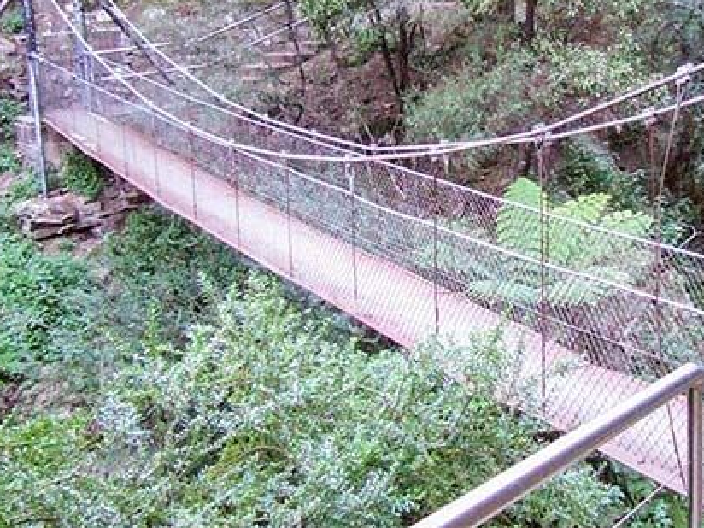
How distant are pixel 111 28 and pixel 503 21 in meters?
3.87

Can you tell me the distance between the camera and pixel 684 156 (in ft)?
20.6

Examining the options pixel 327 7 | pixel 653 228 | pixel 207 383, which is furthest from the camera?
pixel 327 7

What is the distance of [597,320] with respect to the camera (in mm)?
3672

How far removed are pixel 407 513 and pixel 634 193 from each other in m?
3.64

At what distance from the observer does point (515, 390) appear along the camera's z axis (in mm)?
3423

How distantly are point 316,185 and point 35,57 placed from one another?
12.8ft

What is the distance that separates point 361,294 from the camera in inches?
168

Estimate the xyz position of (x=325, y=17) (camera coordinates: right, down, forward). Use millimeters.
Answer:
(-190, -1777, 6913)

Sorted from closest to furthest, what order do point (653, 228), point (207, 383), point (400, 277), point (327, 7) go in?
point (207, 383) → point (400, 277) → point (653, 228) → point (327, 7)

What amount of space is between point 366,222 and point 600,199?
137cm

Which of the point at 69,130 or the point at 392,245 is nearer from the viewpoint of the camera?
the point at 392,245

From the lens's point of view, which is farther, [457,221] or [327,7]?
[327,7]

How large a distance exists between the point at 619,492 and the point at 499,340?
39.5 inches

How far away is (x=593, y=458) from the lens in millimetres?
4345

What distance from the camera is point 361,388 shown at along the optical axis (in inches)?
148

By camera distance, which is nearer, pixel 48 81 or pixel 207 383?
pixel 207 383

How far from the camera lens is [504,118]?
6094 mm

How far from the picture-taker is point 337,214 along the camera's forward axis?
186 inches

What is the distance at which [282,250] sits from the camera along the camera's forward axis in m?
4.84

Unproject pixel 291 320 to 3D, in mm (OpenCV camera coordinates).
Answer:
(-251, 235, 4052)

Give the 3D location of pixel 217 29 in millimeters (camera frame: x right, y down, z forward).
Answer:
(-1023, -1795, 7406)

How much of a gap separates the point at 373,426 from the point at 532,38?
3703mm
